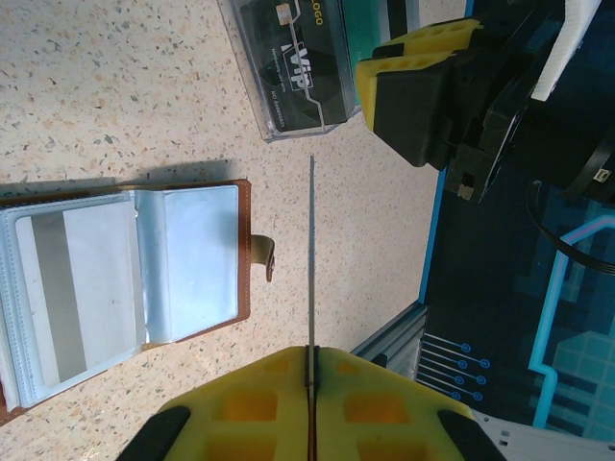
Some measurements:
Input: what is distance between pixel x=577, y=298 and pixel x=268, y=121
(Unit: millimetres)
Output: 631 mm
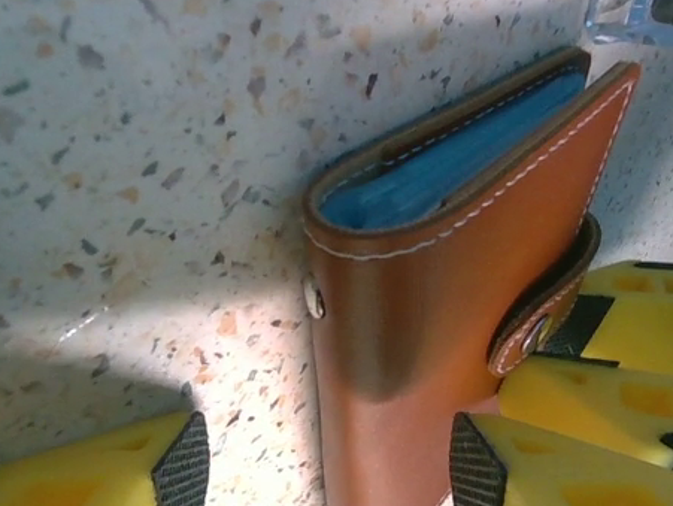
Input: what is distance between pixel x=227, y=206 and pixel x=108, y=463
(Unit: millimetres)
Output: 35 mm
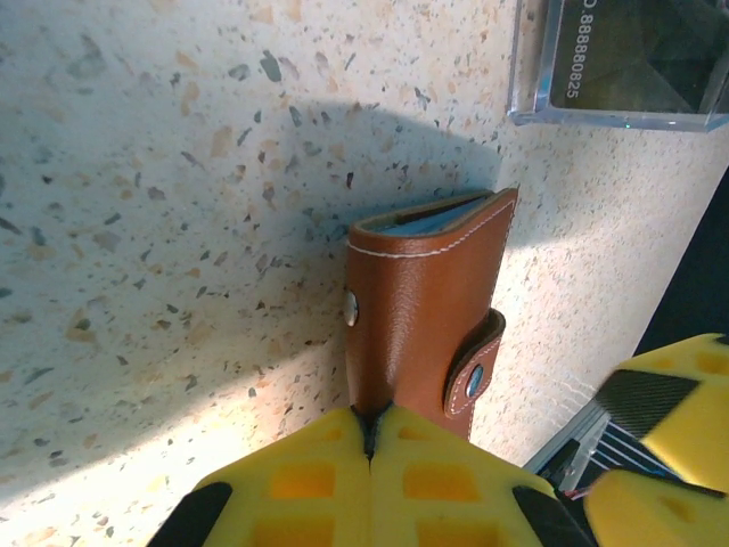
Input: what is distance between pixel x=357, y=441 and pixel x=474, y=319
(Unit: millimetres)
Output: 61 mm
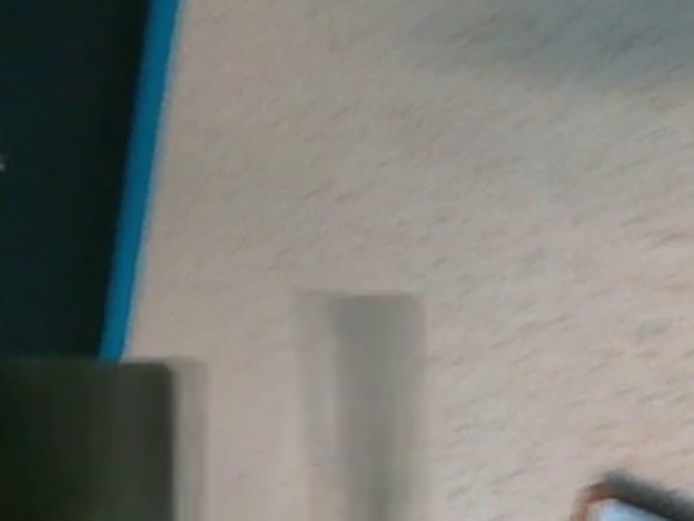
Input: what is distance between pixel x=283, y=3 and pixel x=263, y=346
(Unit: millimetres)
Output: 195 mm
